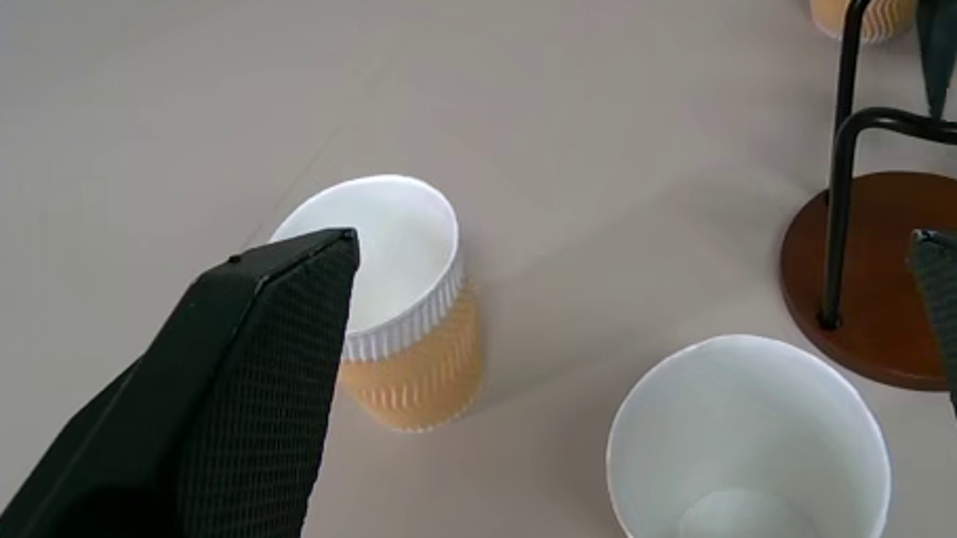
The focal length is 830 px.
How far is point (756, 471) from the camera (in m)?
0.275
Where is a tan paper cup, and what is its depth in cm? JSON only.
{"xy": [413, 341], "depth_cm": 28.2}
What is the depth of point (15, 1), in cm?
69.4
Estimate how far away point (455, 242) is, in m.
0.289
